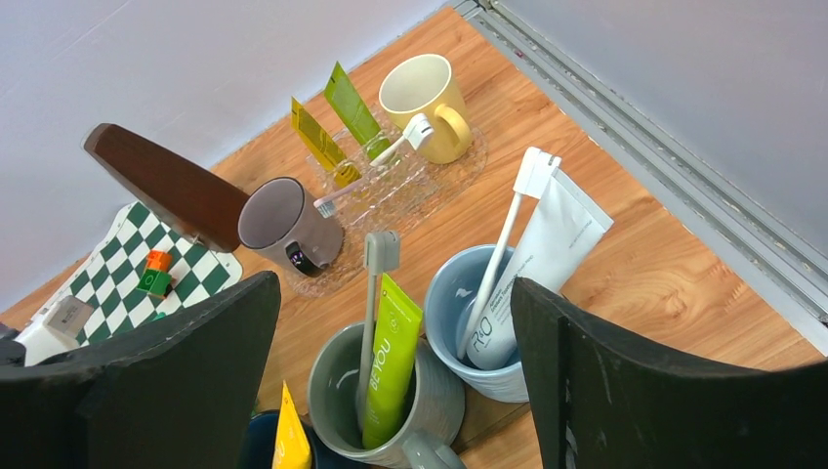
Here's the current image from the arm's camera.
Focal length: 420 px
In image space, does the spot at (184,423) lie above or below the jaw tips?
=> below
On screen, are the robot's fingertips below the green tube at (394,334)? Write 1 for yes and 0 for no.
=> 0
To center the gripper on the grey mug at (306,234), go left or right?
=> left
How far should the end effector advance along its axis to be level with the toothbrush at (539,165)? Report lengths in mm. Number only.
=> 106
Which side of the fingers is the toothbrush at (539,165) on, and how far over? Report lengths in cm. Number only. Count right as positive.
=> 8.2
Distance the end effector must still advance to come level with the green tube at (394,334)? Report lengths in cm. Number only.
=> 4.1
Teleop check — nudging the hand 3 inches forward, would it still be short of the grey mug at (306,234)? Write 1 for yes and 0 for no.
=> 1
